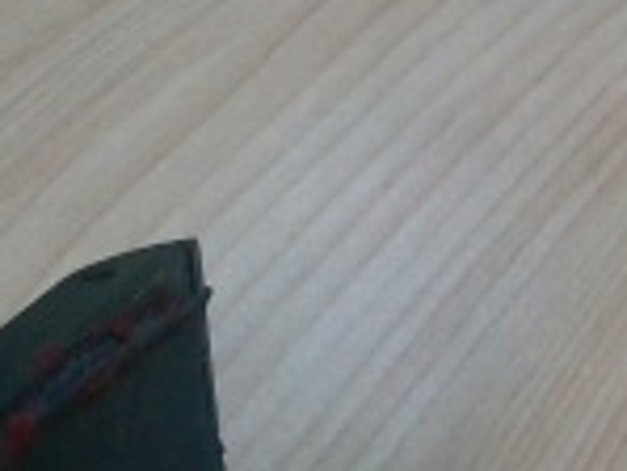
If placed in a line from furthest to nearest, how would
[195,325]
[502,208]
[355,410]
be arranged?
[502,208] → [355,410] → [195,325]

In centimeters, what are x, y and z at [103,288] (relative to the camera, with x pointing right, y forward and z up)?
(-1.8, 8.8, -0.5)

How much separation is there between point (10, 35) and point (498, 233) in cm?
10.5

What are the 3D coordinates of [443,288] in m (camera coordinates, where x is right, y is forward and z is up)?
(0.022, 0.153, -0.009)

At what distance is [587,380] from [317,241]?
5.2cm

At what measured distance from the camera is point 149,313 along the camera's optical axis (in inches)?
3.35

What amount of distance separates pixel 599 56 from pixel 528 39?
16 millimetres

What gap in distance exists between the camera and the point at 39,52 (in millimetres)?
194

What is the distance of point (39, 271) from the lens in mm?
160

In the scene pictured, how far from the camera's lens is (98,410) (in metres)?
0.076

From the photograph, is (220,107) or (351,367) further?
(220,107)

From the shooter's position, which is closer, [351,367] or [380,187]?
[351,367]

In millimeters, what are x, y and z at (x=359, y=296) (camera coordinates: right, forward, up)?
(8, 153, -10)

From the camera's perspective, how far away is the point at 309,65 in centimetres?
18.9

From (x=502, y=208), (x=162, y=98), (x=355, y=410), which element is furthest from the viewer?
(x=162, y=98)

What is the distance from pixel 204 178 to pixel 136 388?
0.302ft

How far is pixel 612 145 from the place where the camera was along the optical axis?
17.1 cm

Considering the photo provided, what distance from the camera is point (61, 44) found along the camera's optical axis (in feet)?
0.641

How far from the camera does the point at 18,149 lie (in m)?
0.178

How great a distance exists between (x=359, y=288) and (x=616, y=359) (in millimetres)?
44

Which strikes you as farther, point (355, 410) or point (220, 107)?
point (220, 107)

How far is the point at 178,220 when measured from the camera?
165 millimetres

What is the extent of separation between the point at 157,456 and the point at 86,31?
132 millimetres
